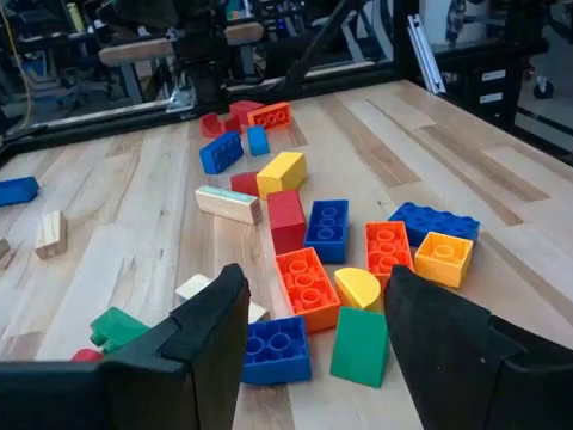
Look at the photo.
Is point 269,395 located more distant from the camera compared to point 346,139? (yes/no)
no
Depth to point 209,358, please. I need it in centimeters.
6.6
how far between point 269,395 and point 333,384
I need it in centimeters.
3.4
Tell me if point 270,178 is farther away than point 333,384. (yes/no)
yes
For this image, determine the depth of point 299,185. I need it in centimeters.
36.0
